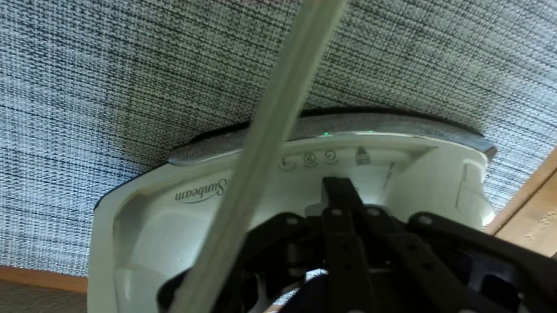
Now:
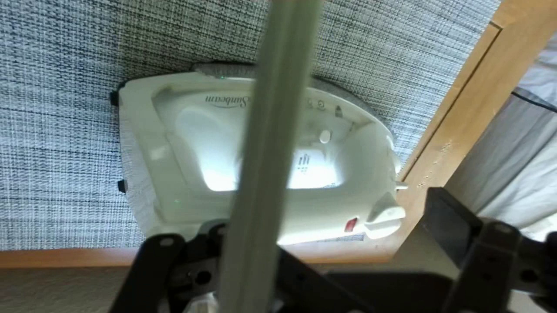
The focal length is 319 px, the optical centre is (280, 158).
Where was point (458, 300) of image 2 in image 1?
on the gripper
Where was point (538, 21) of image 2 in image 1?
out of view
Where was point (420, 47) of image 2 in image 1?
[526, 72]
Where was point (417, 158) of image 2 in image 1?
[502, 226]
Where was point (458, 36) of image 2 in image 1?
out of view
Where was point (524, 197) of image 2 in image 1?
out of view
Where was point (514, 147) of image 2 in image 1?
out of view
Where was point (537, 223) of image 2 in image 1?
out of view
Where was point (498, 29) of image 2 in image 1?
out of view
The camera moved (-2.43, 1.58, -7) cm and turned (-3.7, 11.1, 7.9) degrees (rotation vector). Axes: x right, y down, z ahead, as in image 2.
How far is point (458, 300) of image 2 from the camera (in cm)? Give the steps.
Match in image 1: it moves with the camera, so can't triangulate
Estimated depth ≈ 7.4 cm
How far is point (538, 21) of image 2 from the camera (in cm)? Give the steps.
Match in image 1: out of view, so can't triangulate
Estimated depth ≈ 31.3 cm
